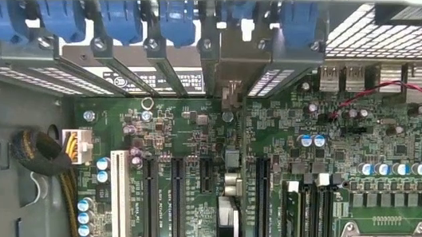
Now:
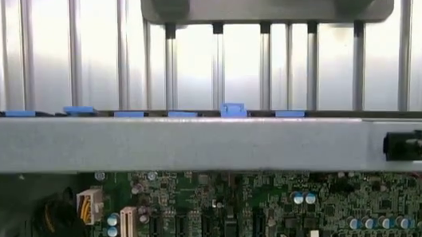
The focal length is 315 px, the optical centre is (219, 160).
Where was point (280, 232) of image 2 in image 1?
[286, 179]
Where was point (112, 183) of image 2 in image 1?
[102, 124]
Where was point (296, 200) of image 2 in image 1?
[304, 142]
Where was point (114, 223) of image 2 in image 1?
[104, 166]
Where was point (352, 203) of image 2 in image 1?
[364, 148]
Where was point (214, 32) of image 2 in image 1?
out of view
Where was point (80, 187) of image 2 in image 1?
[67, 127]
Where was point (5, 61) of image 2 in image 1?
out of view
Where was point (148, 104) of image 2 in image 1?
hidden
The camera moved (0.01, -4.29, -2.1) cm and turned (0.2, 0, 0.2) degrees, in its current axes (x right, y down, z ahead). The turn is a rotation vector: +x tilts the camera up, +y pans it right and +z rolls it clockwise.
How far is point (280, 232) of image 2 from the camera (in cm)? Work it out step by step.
In image 1: (286, 179)
Lens distortion: small
With the camera's turn undone = (286, 179) rotated by (-0.2, 0, -0.2) degrees = (286, 180)
Disparity in y = 180 - 232 = -52 px
Pixels from centre = 180 - 160 = 20 px
Depth = (focal length * move down - pixels from centre * move ahead) / disparity = (315 * (-4.29) - 20 * (-2.1)) / (-52) = (-1351.35 - (-42)) / (-52) = -1309.35 / (-52) = 25.2 cm
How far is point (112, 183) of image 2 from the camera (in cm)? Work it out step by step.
In image 1: (102, 124)
Lens distortion: small
With the camera's turn undone = (102, 124) rotated by (-0.2, 0, -0.2) degrees = (102, 126)
Disparity in y = 126 - 183 = -57 px
Pixels from centre = 126 - 160 = -34 px
Depth = (focal length * move down - pixels from centre * move ahead) / disparity = (315 * (-4.29) - (-34) * (-2.1)) / (-57) = (-1351.35 - 71.4) / (-57) = -1422.75 / (-57) = 25.0 cm
